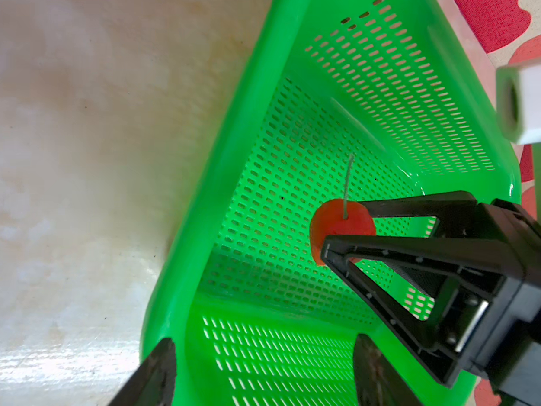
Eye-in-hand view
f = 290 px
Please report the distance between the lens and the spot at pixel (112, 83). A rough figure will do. 0.17 m.
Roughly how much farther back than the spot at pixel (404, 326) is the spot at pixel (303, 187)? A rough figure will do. 0.12 m.
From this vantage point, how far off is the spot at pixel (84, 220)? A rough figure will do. 0.17 m.
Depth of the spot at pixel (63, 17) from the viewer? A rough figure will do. 0.15 m.
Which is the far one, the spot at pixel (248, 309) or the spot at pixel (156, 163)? The spot at pixel (248, 309).
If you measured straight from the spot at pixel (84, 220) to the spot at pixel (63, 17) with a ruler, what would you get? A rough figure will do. 0.11 m.
